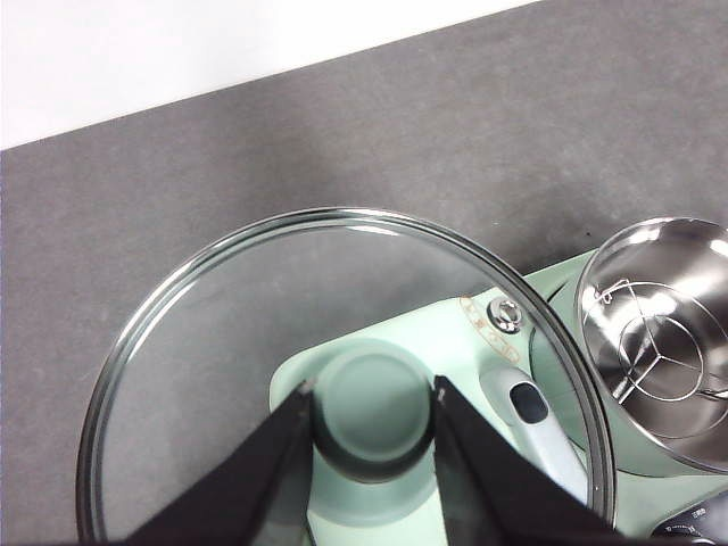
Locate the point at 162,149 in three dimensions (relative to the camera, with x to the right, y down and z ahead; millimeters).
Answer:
(-205, -121, 505)

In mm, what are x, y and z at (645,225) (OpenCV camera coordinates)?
(175, -31, 332)

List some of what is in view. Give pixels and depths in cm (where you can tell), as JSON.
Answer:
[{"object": "small steamer", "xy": [660, 342], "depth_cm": 38.5}, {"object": "glass lid", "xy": [229, 342]}]

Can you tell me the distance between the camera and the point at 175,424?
0.404m

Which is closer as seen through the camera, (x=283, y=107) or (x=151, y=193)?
(x=151, y=193)

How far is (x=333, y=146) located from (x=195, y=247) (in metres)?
0.167

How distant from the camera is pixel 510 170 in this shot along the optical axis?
0.515m

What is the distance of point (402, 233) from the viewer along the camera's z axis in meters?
0.191

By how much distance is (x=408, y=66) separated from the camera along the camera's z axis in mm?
561

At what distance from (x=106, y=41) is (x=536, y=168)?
0.406 metres

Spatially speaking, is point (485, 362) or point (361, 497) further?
point (485, 362)

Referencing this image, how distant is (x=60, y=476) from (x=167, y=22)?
37.7 centimetres

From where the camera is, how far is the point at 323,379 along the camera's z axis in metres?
0.116

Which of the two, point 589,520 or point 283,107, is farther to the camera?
point 283,107

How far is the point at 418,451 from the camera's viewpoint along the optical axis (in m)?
0.110

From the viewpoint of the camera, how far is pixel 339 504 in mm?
124

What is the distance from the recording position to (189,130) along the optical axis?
0.515 metres

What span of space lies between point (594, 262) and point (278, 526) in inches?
11.03
